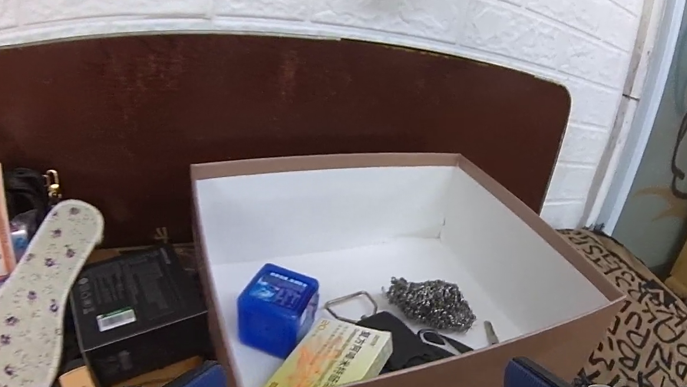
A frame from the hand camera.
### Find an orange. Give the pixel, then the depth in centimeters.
Orange not found.

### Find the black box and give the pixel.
136,311

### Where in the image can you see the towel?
Not in frame.

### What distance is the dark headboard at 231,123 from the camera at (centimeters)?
41.3 cm.

